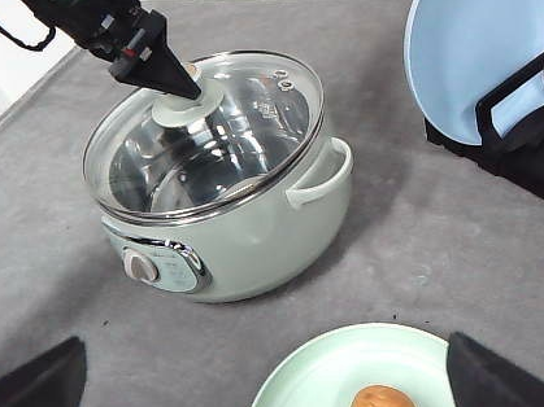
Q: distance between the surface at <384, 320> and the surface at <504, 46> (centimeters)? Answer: Around 30.8 centimeters.
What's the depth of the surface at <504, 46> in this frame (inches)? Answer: Somewhere near 23.7 inches.
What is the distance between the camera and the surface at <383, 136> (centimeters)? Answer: It's about 68.2 centimeters away.
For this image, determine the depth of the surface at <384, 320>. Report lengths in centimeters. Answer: It's roughly 51.9 centimeters from the lens.
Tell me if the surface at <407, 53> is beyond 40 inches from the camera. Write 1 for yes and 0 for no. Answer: 0
